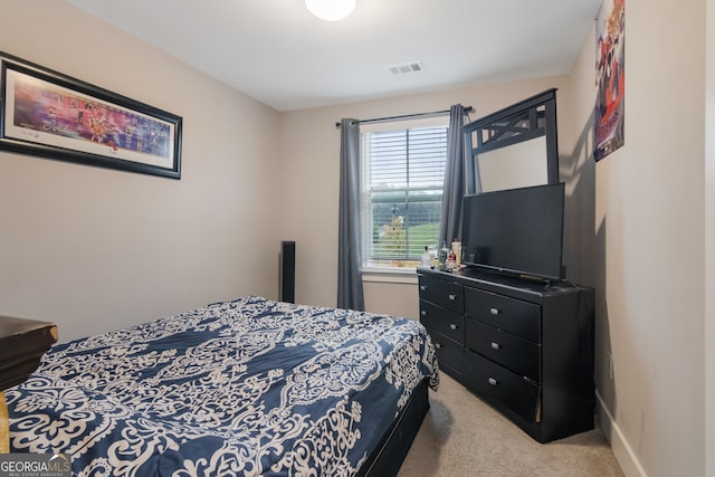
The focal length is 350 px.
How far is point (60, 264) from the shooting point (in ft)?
7.16

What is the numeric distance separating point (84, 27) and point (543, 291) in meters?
3.36

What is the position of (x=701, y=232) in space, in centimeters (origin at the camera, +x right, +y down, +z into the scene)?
(115, -2, 119)

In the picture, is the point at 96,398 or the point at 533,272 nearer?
the point at 96,398

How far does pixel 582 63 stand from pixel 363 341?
271cm

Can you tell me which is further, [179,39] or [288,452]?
[179,39]

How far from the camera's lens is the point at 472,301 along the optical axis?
8.64 feet

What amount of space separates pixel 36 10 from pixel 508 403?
12.3ft

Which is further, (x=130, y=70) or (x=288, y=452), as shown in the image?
(x=130, y=70)

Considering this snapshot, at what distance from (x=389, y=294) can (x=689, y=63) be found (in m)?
3.02

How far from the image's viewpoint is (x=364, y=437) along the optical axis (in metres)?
1.34

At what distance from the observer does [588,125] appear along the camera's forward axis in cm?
259

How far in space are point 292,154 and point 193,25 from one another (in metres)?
1.89

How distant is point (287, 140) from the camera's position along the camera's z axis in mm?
4293

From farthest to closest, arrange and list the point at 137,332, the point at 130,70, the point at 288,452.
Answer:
the point at 130,70 → the point at 137,332 → the point at 288,452

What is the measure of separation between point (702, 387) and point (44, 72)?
344 cm

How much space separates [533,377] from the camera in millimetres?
2133

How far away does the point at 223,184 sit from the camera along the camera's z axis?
348 centimetres

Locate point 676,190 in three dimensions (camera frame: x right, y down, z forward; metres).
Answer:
(1.21, -0.18, 1.35)

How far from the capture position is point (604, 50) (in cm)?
215

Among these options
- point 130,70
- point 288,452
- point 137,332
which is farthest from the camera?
point 130,70

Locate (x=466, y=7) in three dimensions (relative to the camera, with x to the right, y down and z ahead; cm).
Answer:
(70, -149, 229)

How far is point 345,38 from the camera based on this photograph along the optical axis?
104 inches
